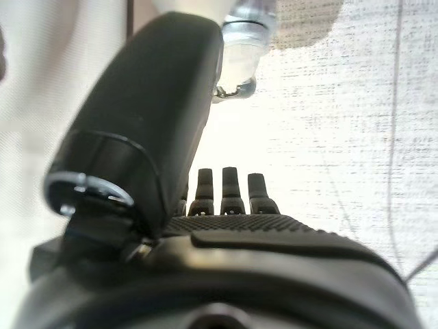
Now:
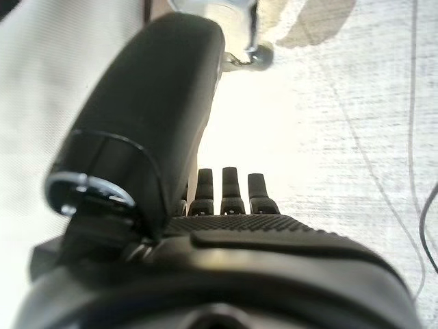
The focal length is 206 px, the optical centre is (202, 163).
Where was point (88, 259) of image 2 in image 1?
on the gripper
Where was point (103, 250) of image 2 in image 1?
on the gripper
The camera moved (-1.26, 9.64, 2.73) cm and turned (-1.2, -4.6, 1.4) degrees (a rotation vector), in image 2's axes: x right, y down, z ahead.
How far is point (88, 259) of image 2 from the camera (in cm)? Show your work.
In image 1: it moves with the camera, so can't triangulate
Depth by eye ≈ 5.2 cm
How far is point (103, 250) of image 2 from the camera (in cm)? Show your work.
In image 1: it moves with the camera, so can't triangulate
Depth by eye ≈ 5.2 cm
